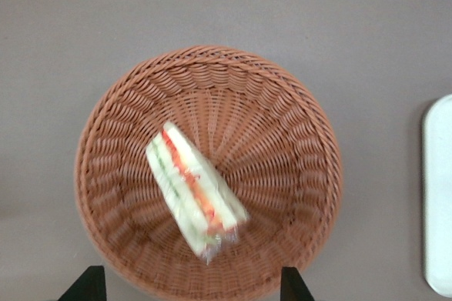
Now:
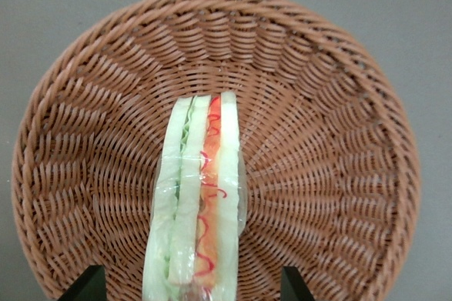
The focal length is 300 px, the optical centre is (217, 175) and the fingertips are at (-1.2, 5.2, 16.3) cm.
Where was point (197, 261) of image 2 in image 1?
[206, 216]
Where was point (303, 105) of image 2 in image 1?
[241, 99]
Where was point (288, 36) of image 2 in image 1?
[209, 65]
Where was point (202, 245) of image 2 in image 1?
[203, 207]
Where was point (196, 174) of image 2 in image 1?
[179, 178]
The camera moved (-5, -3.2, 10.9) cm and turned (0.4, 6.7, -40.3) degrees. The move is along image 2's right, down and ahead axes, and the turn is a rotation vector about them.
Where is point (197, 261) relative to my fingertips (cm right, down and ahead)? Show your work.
In image 1: (206, 216)
Lens distortion: small
Without the rotation = (206, 216) rotated by (-0.4, -6.7, 40.3) degrees = (148, 190)
Disparity in y = 190 - 261 = -71 px
Pixels from centre = 190 - 175 = 15 px
Depth = (focal length × move down - pixels from centre × move ahead) / disparity = (300 × (-3.2) - 15 × 10.9) / (-71) = (-960 - 163.5) / (-71) = -1123.5 / (-71) = 15.8 cm
Right of the camera = (x - centre x) × depth / focal length = (197 - 217) × 15.8 / 300 = -1.1 cm
Down from the camera = (y - centre y) × depth / focal length = (261 - 175) × 15.8 / 300 = 4.5 cm
From the fingertips = (right, down, depth) - fingertips = (-1.1, 4.5, 15.8) - (-1.2, 5.2, 16.3) = (0.1, -0.7, -0.5) cm
If I closed now, would that point be between the fingertips? yes
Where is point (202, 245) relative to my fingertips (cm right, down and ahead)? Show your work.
In image 1: (203, 207)
Lens distortion: small
Without the rotation = (203, 207) rotated by (-0.4, -6.7, 40.3) degrees = (152, 181)
Disparity in y = 181 - 245 = -64 px
Pixels from centre = 181 - 175 = 6 px
Depth = (focal length × move down - pixels from centre × move ahead) / disparity = (300 × (-3.2) - 6 × 10.9) / (-64) = (-960 - 65.4) / (-64) = -1025.4 / (-64) = 16.0 cm
Right of the camera = (x - centre x) × depth / focal length = (202 - 217) × 16.0 / 300 = -0.8 cm
Down from the camera = (y - centre y) × depth / focal length = (245 - 175) × 16.0 / 300 = 3.7 cm
From the fingertips = (right, down, depth) - fingertips = (-0.8, 3.7, 16.0) - (-1.2, 5.2, 16.3) = (0.4, -1.5, -0.3) cm
If I closed now, would that point be between the fingertips? maybe
